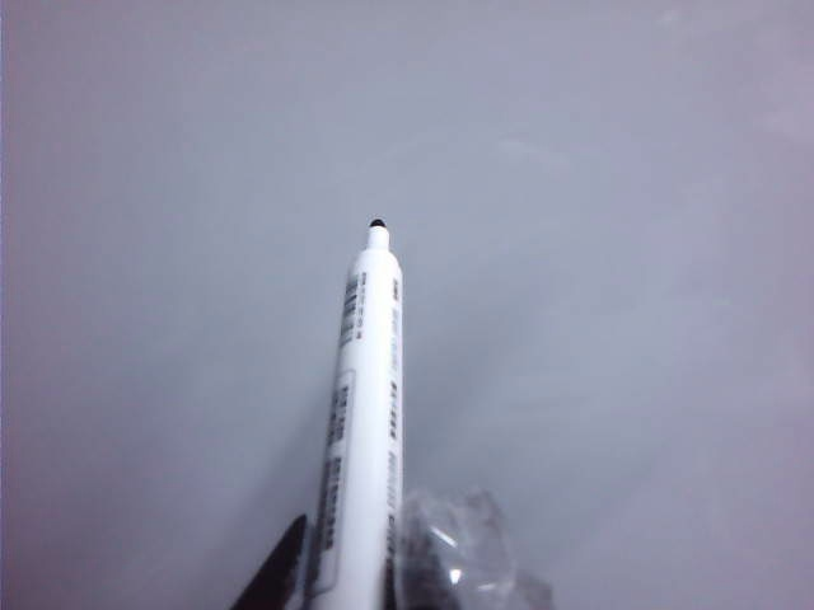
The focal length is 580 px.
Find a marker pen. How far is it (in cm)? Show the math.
Location: (361, 420)
Endpoints: (331, 412), (402, 422)
Span in the image = √((402 - 331)² + (422 - 412)²) = 72 px
True span ≈ 1.3 cm
Distance from the camera = focal length · true span / span in the image = 580 · 1.3 / 72 = 10.5 cm
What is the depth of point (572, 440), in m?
0.27
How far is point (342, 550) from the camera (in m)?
0.08
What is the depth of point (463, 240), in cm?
24.7
